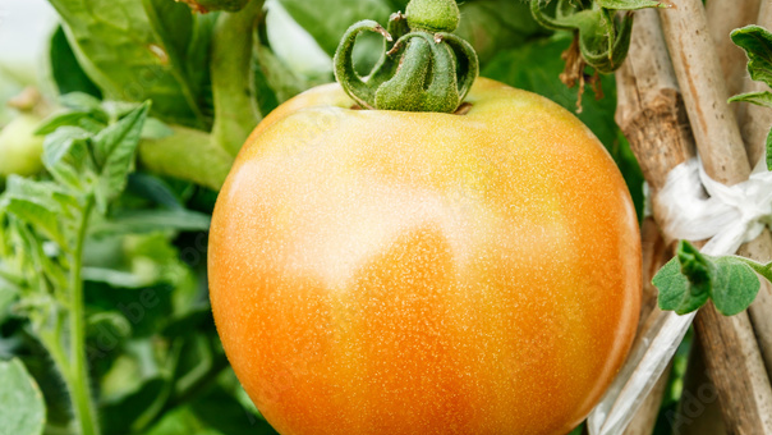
Let me know the depth of the unripe green tomato at pixel (x=423, y=278). (in m)
=> 0.222
